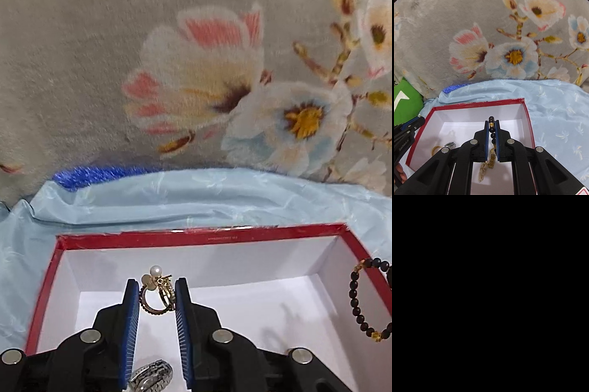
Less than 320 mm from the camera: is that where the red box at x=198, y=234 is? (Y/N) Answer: Y
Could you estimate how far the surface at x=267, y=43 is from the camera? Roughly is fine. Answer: About 279 mm
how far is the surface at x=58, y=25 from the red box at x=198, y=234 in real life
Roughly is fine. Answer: About 281 mm
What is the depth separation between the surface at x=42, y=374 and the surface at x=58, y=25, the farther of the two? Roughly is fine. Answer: About 170 mm
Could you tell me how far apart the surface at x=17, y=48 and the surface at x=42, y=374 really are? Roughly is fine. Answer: About 332 mm
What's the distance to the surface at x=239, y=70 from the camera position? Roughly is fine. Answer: About 303 mm
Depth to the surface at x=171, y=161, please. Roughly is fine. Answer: About 392 mm
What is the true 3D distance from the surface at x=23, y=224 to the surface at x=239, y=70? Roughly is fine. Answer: About 362 mm
